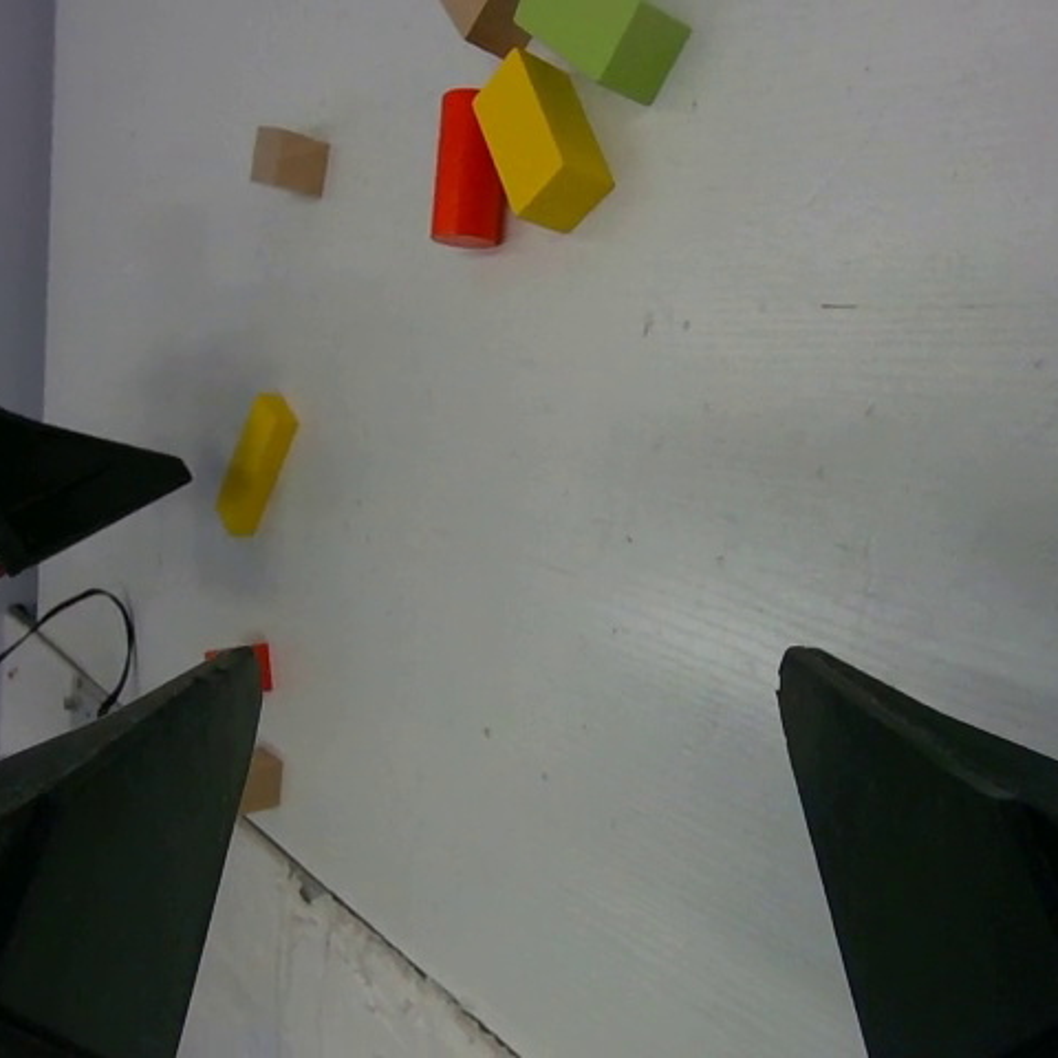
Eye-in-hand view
**Question:** What is the longest dimension of the short yellow block near (547,155)? Reply in plain English.
**Answer:** I'd put the short yellow block near (547,155) at 0.055 m.

**Question:** between the long yellow block near (267,430) and the short yellow block near (547,155) which is further from camera
Reply in plain English.
**Answer:** The farther one is the long yellow block.

**Question:** What's the minimum gripper opening that fits around the plain block near (287,159)? Reply in plain English.
**Answer:** I'd say 0.025 m.

**Question:** how wide the short yellow block near (547,155) is? Reply in plain English.
**Answer:** Somewhere near 0.032 m.

